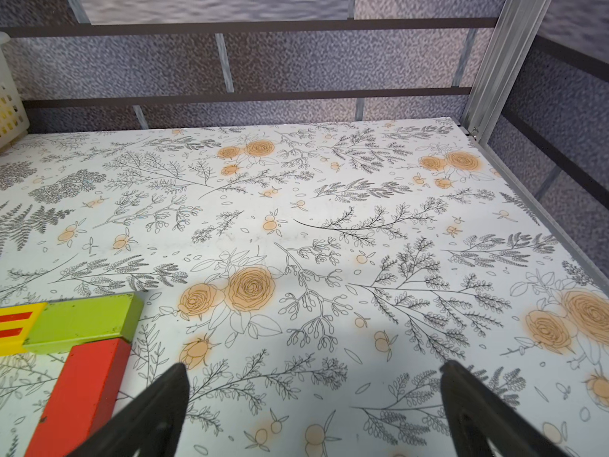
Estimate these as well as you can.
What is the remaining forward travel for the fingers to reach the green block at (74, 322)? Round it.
~0.07 m
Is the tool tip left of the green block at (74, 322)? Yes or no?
No
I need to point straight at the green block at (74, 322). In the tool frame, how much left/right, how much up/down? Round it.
0.16 m to the left, then 0.04 m down
